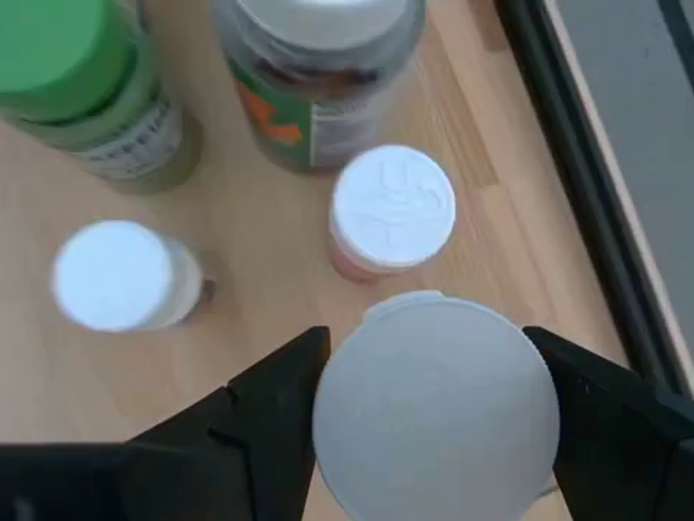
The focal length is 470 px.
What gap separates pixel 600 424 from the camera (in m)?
0.071

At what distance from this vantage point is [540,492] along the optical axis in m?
0.087

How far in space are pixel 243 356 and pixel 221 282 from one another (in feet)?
0.116

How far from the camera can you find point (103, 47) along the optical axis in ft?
0.419

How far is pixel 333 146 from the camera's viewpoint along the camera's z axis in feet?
0.598

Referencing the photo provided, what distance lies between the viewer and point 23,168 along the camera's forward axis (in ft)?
0.732

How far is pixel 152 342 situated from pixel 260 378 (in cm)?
16.0

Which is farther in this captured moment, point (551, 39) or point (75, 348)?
point (551, 39)

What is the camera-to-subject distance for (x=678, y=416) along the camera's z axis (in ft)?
0.198

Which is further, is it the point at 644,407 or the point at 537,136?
the point at 537,136

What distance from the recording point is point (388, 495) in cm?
8.8

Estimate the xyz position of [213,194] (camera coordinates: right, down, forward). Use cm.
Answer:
(-6.2, -3.1, 22.4)

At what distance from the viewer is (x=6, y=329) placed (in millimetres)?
226

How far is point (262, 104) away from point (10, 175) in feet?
0.474

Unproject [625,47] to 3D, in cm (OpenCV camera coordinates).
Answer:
(69.1, -53.0, 109.8)

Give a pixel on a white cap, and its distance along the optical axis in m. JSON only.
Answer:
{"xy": [391, 207], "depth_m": 0.143}

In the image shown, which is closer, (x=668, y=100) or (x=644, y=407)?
(x=644, y=407)

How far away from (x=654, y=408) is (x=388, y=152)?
103mm
